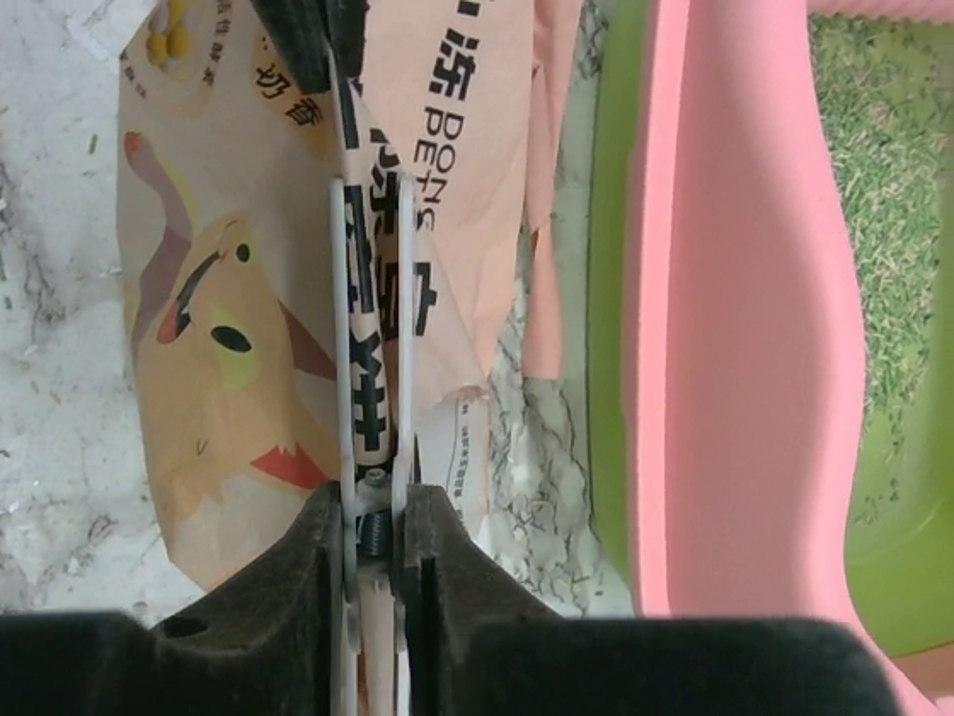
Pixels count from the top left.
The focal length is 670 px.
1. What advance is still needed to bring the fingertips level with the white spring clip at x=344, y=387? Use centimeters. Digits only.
1.0
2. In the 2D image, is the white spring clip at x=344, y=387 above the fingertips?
yep
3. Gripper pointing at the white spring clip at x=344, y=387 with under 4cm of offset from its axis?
yep
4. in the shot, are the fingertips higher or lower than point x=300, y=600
higher
